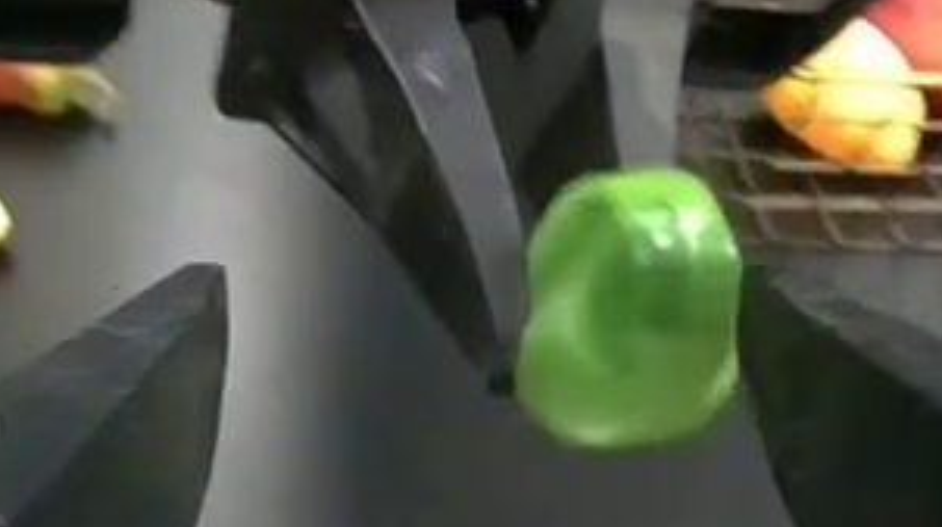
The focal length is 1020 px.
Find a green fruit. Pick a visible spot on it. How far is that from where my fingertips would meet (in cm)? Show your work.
Where the fingertips would meet: pixel (512, 319), depth ≈ 10.9 cm
Green fruit: pixel (637, 266), depth ≈ 11.8 cm
Ahead = object depth - fingertip depth = 11.8 - 10.9 = 0.9 cm
Right of the fingertips ≈ 1.5 cm
Down from the fingertips ≈ -0.5 cm
Total distance = √(ahead² + right² + down²) = √(0.9² + 1.5² + (-0.5)²) = 1.8 cm
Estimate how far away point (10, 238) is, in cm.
39.0
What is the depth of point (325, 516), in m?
0.32
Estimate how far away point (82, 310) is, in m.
0.37
